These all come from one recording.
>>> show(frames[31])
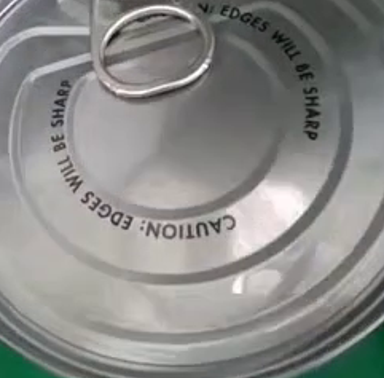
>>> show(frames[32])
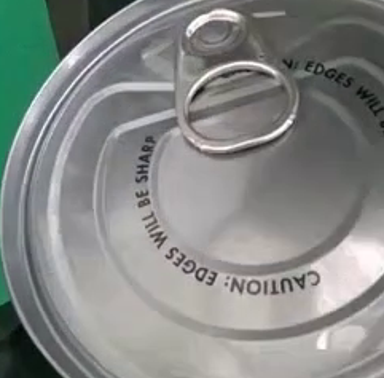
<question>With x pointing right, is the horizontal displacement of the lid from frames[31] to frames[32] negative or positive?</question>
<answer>positive</answer>
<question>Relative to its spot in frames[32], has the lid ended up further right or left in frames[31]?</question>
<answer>left</answer>
